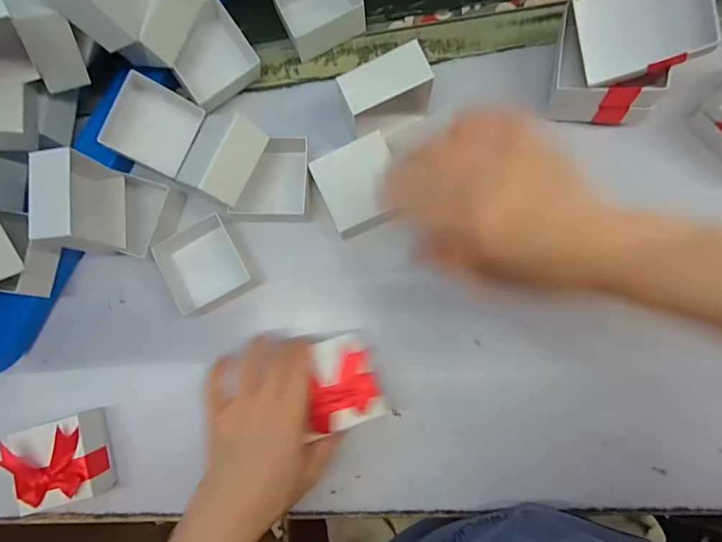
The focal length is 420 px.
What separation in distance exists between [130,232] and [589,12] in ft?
1.370

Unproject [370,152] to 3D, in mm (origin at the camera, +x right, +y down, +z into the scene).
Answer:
(6, -99, 351)

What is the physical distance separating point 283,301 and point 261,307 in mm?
22

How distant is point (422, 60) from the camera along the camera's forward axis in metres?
0.319

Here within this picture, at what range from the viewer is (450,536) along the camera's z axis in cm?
34.1

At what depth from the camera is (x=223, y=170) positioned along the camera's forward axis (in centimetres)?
32.7

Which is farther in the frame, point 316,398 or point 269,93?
point 269,93

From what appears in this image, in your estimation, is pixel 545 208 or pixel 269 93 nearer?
pixel 545 208

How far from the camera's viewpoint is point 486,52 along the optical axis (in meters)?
0.389

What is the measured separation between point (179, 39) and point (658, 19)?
36.3cm

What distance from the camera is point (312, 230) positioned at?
1.256ft

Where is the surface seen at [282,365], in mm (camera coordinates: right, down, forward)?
(-61, 71, 310)

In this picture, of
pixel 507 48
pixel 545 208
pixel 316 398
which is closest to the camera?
pixel 545 208

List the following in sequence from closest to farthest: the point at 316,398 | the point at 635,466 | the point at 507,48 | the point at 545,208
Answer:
the point at 545,208, the point at 316,398, the point at 635,466, the point at 507,48

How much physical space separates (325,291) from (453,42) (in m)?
0.256

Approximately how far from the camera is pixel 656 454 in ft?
1.156

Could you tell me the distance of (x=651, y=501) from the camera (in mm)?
347

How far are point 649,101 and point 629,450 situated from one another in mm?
269

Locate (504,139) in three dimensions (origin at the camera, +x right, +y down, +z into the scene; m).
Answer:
(0.073, -0.068, 0.225)

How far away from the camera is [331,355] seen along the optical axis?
0.329m

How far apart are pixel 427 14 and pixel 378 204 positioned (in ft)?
0.660

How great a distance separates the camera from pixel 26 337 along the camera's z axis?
14.47 inches

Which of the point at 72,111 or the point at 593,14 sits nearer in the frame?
the point at 593,14
